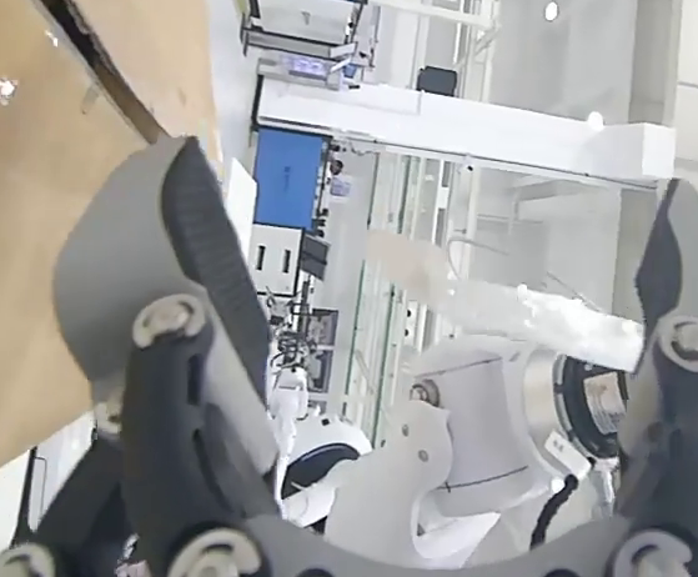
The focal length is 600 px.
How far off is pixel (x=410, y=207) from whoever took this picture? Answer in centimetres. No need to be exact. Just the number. 1076
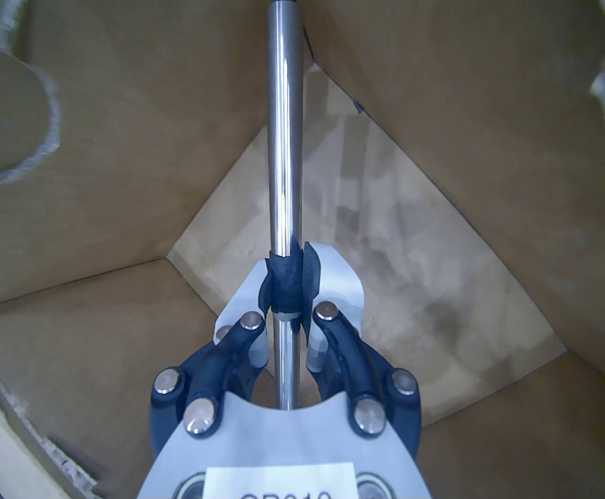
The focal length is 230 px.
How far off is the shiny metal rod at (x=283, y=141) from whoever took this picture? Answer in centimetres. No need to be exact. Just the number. 12
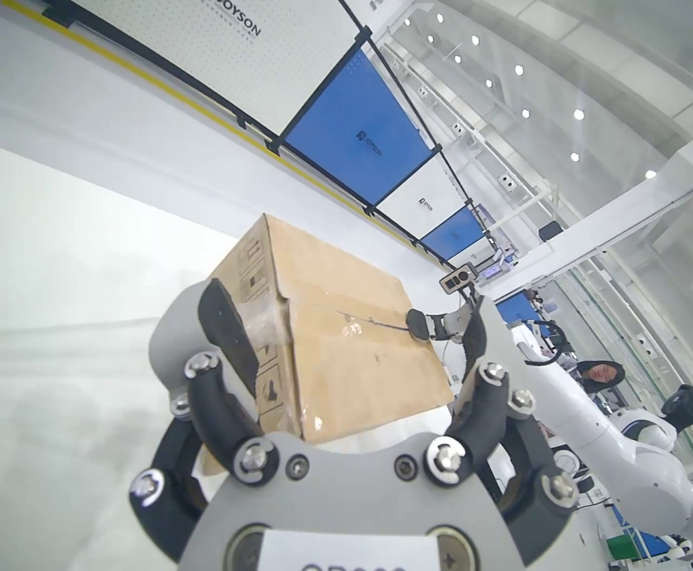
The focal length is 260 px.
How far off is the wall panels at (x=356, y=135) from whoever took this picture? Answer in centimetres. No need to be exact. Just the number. 245
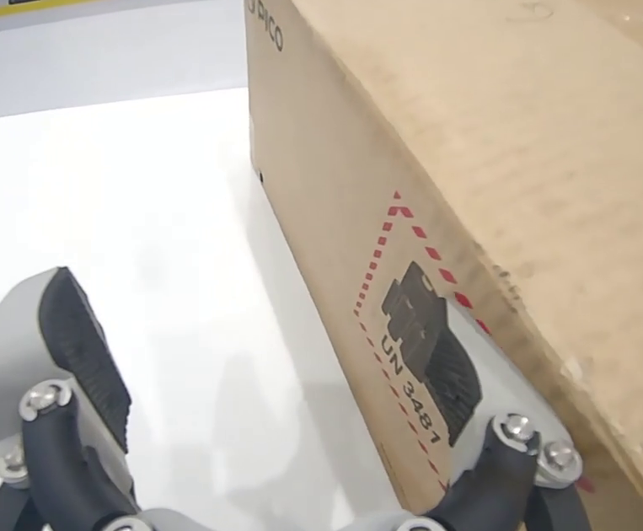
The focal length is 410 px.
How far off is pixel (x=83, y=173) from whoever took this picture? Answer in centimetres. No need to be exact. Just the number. 32
